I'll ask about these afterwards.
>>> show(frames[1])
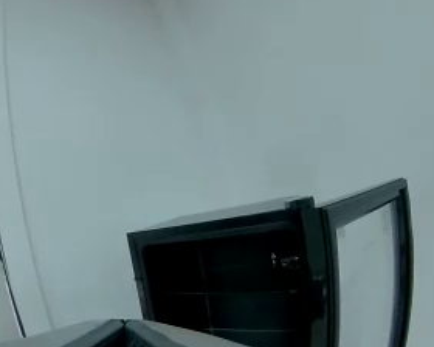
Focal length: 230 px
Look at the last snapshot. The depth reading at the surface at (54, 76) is 81.0 centimetres.
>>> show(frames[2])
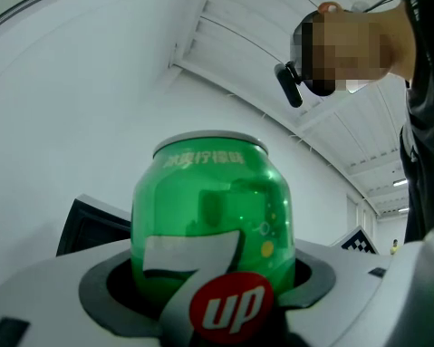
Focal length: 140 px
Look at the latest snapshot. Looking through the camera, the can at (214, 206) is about 7.4 centimetres away.
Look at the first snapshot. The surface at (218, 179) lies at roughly 126.6 centimetres from the camera.
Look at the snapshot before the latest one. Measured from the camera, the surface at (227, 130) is 123.7 centimetres away.
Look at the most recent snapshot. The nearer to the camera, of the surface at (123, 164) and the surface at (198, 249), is the surface at (198, 249).
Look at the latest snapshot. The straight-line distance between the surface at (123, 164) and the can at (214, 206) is 120.5 centimetres.
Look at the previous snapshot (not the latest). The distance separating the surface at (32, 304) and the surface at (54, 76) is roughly 93.2 centimetres.
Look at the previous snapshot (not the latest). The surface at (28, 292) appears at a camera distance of 53.5 centimetres.
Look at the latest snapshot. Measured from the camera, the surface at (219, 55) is 135.0 centimetres away.
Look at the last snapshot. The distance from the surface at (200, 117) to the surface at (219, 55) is 86.2 centimetres.
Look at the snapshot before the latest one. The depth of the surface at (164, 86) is 125.0 centimetres.
